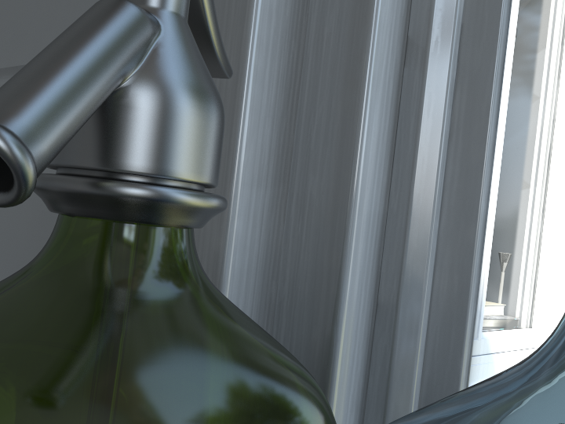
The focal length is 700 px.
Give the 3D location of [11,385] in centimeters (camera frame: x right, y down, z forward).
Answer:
(-128, 82, 331)

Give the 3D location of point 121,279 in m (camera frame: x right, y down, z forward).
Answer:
(-1.39, 0.58, 6.01)

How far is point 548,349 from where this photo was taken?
2099mm

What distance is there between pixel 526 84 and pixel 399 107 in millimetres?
51

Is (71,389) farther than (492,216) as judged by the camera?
Yes

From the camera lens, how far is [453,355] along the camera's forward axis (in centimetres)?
28

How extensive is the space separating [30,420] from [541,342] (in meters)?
3.73

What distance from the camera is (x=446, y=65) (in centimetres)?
28

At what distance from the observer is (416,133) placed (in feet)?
0.92

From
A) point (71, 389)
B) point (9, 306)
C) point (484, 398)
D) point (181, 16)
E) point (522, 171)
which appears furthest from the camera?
point (71, 389)

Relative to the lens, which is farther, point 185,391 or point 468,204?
point 185,391

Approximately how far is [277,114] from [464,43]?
8 centimetres

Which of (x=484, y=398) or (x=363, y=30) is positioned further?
(x=484, y=398)

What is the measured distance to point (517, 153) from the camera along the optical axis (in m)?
0.28

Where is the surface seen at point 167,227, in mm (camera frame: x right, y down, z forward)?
(-611, 82, 3715)

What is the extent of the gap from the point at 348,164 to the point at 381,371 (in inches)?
3.3

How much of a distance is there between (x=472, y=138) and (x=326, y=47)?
2.8 inches

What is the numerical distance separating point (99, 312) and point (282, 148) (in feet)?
10.7

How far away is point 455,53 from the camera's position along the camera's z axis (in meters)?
0.28

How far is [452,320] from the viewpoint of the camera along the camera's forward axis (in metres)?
0.28

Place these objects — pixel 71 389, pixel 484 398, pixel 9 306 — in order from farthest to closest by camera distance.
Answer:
pixel 71 389
pixel 9 306
pixel 484 398

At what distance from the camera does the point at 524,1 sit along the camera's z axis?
11.0 inches

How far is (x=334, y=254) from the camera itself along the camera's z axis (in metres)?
0.27
